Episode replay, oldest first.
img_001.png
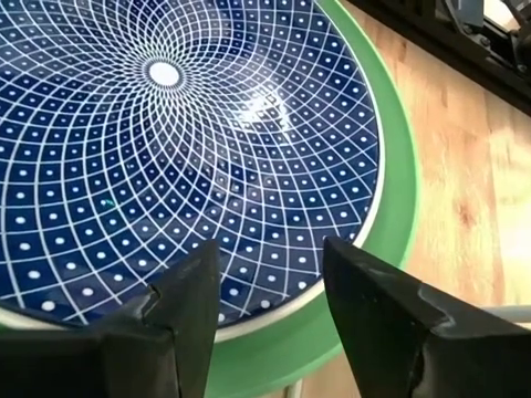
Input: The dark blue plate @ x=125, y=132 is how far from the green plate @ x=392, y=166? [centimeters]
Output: Around 13.2 centimeters
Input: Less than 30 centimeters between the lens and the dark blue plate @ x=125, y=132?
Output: Yes
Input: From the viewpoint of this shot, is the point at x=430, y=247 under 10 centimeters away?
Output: No
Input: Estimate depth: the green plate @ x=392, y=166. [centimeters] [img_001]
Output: Around 18.9 centimeters
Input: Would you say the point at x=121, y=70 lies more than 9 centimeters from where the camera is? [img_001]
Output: Yes
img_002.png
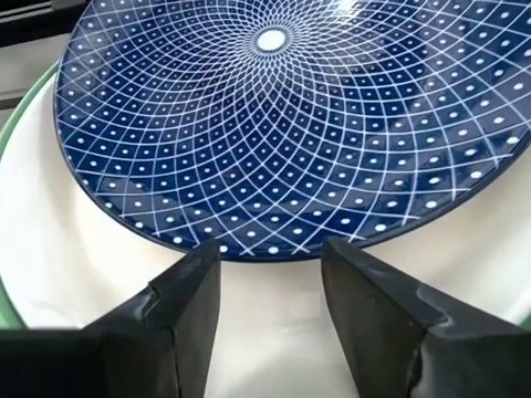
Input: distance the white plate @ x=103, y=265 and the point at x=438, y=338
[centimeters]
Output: Around 12.5 centimeters
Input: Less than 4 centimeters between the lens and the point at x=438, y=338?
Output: No
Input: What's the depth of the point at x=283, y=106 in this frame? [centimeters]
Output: Around 17.2 centimeters
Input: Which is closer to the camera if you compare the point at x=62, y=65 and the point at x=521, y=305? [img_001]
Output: The point at x=62, y=65
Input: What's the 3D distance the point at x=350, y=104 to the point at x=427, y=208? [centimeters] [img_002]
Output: Around 6.5 centimeters
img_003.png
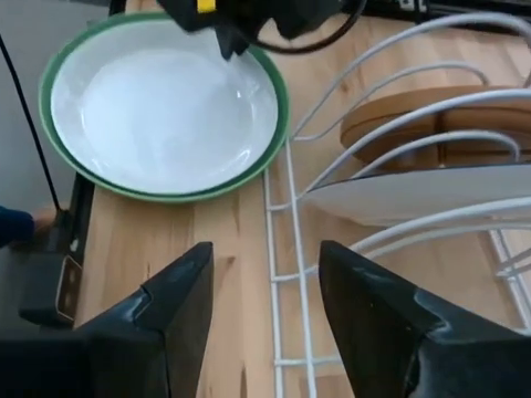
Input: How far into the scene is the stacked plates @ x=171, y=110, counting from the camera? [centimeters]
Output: Around 38.8 centimeters
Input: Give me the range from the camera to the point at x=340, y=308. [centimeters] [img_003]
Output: Around 9.5 centimeters
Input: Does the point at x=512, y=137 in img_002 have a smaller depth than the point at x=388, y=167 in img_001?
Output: Yes
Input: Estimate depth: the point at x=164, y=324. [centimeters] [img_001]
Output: Around 5.8 centimeters
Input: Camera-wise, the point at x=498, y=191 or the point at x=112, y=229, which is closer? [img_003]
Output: The point at x=498, y=191
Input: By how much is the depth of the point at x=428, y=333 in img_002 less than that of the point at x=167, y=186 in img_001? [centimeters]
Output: 8.3 centimeters
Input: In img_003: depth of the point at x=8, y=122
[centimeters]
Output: Around 111.6 centimeters
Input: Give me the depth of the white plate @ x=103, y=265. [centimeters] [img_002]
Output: Around 14.1 centimeters
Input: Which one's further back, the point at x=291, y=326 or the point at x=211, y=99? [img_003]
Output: The point at x=211, y=99
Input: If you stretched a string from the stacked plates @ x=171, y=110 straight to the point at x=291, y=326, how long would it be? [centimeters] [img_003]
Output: Around 25.5 centimeters
